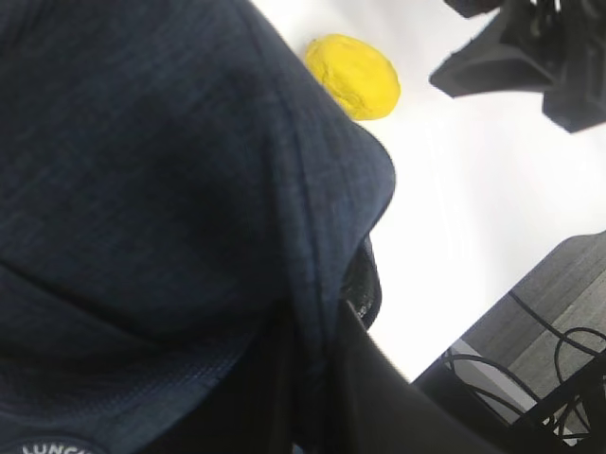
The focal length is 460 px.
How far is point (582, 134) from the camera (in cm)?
41.4
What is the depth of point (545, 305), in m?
1.38
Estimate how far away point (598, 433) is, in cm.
48.3
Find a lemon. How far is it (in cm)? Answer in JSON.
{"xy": [354, 71], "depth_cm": 28.8}
